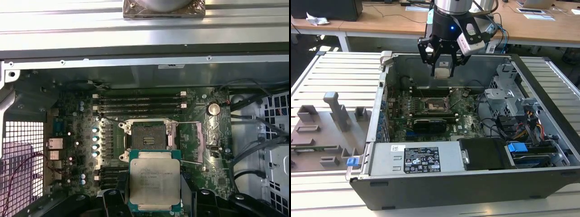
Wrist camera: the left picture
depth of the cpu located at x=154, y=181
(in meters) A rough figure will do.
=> 0.15 m
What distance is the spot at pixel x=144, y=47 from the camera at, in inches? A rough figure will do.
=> 7 in
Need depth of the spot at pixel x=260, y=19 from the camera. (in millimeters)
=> 336 mm
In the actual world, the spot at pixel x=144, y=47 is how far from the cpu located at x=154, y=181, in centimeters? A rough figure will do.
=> 12 cm
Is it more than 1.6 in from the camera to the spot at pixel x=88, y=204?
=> yes
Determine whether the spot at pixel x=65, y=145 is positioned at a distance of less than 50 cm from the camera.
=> yes
